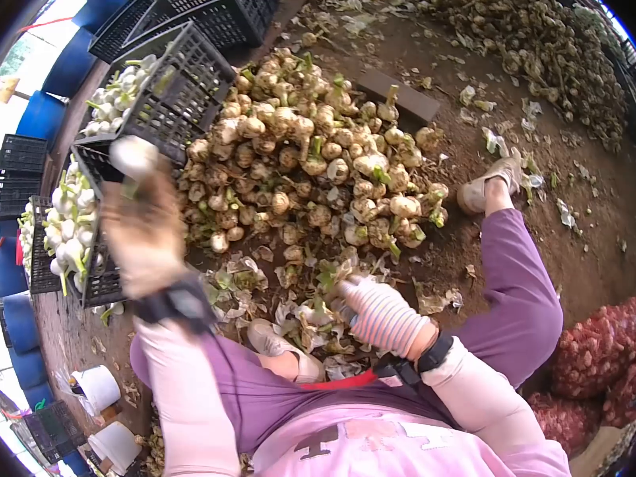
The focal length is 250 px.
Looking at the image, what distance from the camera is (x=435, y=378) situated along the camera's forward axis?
232mm

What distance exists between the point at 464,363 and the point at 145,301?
355 mm

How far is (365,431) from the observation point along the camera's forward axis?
0.204 metres

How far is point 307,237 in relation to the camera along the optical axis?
1.908 ft

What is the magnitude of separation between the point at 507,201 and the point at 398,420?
47.3 centimetres

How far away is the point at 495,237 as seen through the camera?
371mm

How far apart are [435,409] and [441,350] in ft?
0.420

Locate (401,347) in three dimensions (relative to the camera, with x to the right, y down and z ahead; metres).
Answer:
(0.097, 0.126, 0.254)

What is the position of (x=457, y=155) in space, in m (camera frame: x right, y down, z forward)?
(0.361, -0.220, 0.537)

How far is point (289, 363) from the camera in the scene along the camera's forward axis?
1.621 ft

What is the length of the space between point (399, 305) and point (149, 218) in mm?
316

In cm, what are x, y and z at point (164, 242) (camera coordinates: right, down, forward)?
(-15.7, 0.2, 21.6)

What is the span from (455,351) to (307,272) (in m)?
0.415

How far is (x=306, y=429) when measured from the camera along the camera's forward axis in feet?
0.796

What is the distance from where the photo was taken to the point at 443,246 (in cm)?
55.0

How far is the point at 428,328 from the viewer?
0.257 metres

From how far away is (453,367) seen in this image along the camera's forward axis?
0.223 metres

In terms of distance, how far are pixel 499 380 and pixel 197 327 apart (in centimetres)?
35.8
